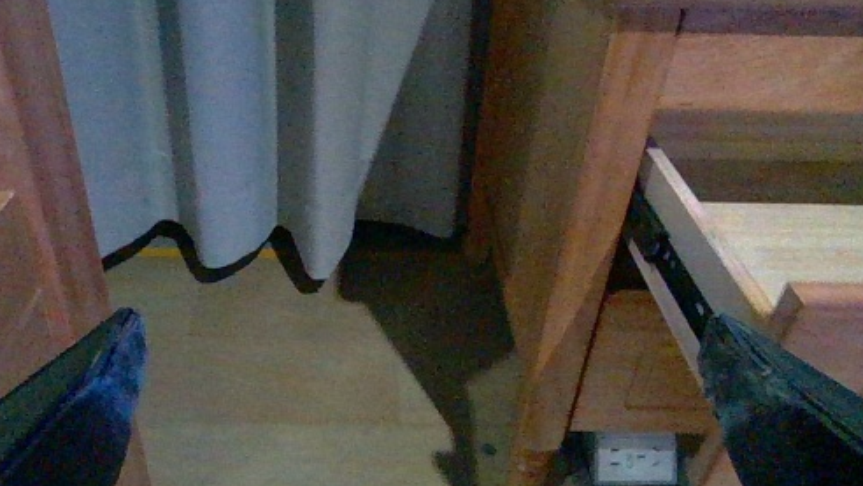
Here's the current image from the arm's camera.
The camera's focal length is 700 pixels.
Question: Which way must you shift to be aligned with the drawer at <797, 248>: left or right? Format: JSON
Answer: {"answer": "right"}

